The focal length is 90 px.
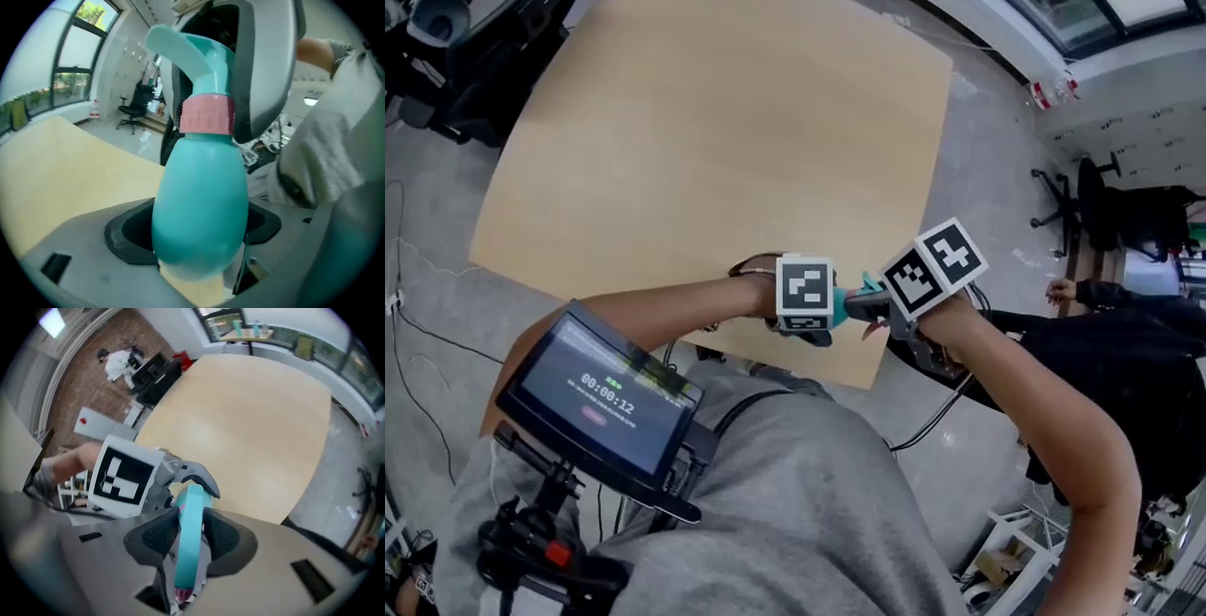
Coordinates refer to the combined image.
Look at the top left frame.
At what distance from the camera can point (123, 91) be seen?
1547 mm

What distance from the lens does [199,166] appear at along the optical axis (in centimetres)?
5.9

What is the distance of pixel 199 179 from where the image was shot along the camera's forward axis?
0.057 metres

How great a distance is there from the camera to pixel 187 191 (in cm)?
5.8

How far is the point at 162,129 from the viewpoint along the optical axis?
2.289m

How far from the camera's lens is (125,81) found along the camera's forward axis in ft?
4.757

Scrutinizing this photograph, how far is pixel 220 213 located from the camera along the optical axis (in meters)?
0.054

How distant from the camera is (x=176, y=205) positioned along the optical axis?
0.059 meters
